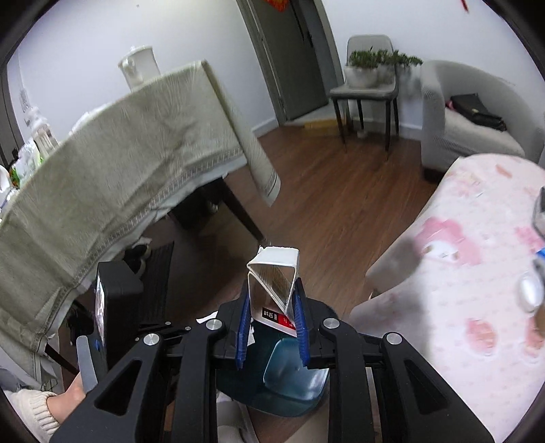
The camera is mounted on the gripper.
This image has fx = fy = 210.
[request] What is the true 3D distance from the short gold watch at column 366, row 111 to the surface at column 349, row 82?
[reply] not visible
